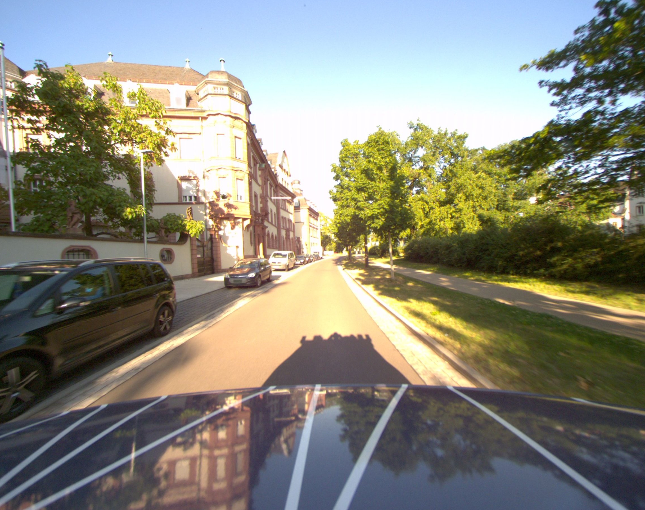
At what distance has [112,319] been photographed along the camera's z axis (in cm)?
380

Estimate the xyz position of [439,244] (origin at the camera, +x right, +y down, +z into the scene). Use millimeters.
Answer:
(8738, -774, 19401)

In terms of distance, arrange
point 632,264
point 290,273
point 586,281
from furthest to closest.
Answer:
point 290,273, point 586,281, point 632,264

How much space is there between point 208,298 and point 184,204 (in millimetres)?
17029

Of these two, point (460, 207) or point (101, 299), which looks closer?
point (101, 299)

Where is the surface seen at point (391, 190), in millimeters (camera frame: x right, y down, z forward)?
(2916, -2736, 11007)

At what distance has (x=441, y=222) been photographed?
26.2 m

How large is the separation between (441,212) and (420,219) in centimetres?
204

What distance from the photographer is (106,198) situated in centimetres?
1152

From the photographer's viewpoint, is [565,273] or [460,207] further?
[460,207]

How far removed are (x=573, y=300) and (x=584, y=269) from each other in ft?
11.4

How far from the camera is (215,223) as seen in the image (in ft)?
74.1

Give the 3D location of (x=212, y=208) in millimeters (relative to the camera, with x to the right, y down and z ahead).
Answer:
(-10542, -4354, 24102)

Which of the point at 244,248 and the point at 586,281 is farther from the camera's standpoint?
the point at 244,248

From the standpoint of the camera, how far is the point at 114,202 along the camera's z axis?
11.6 m

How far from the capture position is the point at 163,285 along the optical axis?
5.47 meters

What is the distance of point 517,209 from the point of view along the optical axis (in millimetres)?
54461

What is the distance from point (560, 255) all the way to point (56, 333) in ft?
41.1

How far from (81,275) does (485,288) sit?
989 centimetres

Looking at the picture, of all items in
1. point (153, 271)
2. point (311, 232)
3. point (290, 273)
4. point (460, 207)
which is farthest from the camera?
point (311, 232)

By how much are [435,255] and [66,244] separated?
21.0m

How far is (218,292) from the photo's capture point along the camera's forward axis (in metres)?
12.3

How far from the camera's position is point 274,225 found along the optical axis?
45.6 m
